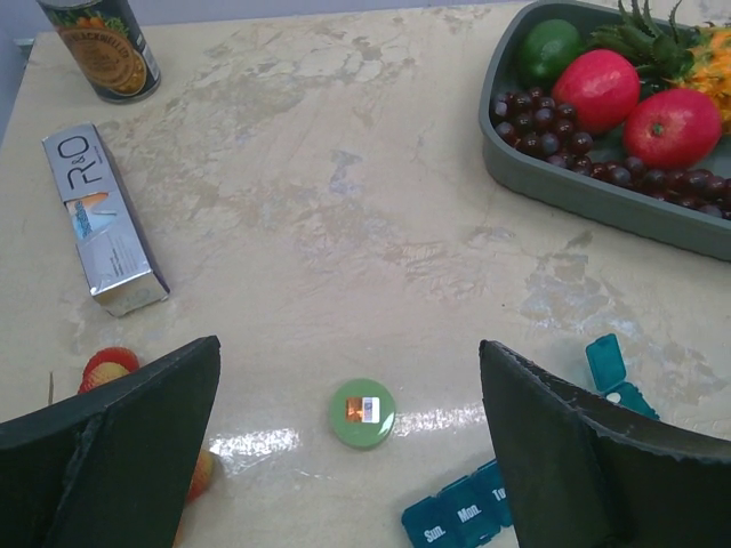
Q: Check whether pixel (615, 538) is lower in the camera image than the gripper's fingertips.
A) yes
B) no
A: A)
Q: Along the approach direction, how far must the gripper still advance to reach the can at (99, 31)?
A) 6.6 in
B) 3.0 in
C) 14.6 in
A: C)
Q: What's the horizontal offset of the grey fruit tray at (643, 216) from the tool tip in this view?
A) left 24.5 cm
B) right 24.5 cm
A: B)
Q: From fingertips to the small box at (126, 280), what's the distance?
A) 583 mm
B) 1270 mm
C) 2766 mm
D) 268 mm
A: D)
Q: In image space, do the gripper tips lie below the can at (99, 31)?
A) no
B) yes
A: B)
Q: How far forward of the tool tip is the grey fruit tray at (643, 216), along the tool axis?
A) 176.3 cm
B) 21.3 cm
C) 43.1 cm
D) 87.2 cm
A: B)
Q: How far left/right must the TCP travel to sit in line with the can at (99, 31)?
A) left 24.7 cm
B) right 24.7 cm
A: A)
